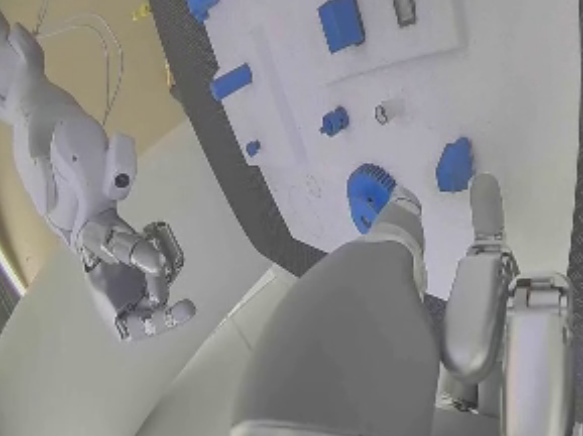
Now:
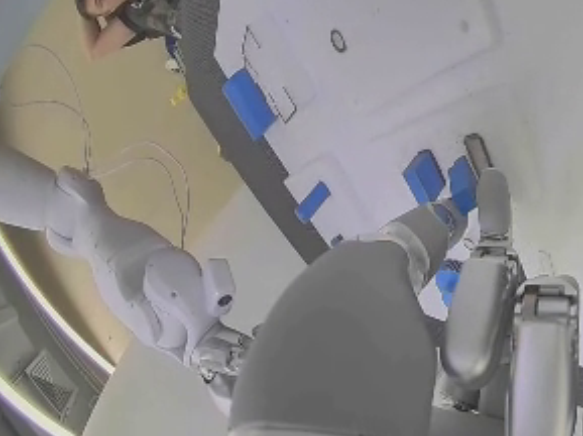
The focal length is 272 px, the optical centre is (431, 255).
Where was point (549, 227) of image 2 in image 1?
[470, 91]
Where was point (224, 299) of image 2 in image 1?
[122, 179]
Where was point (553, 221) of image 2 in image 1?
[475, 80]
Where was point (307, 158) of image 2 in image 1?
[237, 33]
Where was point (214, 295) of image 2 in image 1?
[113, 171]
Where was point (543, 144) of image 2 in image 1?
out of view
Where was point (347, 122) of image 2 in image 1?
out of view
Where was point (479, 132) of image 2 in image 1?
out of view
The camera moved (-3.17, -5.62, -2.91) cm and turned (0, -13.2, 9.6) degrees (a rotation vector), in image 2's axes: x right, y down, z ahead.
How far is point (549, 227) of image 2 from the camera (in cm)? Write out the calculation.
In image 1: (470, 91)
Lens distortion: too large to triangulate
Depth by eye: about 14.7 cm
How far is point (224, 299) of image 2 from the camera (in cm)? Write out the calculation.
In image 1: (122, 179)
Lens distortion: too large to triangulate
Depth by eye: about 27.0 cm
